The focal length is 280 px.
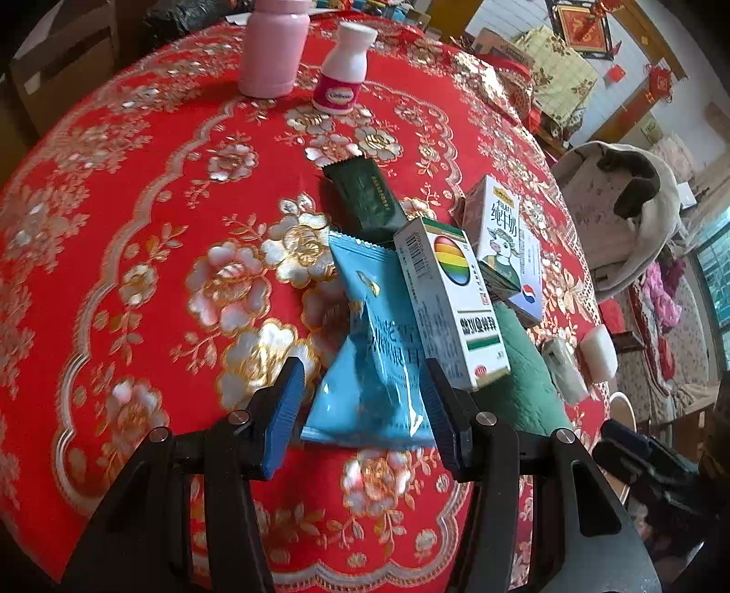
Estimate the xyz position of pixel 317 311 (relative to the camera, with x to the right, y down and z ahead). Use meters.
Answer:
(-0.026, 0.008, 0.170)

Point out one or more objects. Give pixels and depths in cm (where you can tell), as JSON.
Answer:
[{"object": "milk carton", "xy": [497, 237], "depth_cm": 19.8}, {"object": "red tablecloth", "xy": [137, 228], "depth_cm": 14.9}, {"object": "dark green wrapper", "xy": [365, 201], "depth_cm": 18.8}, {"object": "blue snack packet", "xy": [374, 365], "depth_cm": 13.4}, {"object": "pink bottle", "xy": [274, 46]}, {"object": "small white bottle", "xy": [342, 69], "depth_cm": 21.3}]

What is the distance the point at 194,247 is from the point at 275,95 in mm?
215

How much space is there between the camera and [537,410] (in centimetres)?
13.7

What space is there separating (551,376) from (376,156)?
0.245 meters

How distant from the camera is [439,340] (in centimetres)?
14.3

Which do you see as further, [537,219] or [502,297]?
[537,219]

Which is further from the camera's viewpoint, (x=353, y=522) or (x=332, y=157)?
(x=332, y=157)

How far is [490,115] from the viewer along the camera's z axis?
45.4cm

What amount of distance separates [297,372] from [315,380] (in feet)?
0.152

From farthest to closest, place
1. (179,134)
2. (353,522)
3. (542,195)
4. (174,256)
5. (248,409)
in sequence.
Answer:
(542,195), (179,134), (174,256), (353,522), (248,409)

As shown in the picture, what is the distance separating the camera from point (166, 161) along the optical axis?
17.7 centimetres

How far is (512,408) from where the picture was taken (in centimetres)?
14.3

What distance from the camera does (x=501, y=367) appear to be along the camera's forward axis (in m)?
0.150

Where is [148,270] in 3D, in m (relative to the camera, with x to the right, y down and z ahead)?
(-0.137, -0.018, 0.143)

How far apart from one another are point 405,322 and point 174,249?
154 millimetres

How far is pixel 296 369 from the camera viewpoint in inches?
4.30

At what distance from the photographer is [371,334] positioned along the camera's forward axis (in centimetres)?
13.8
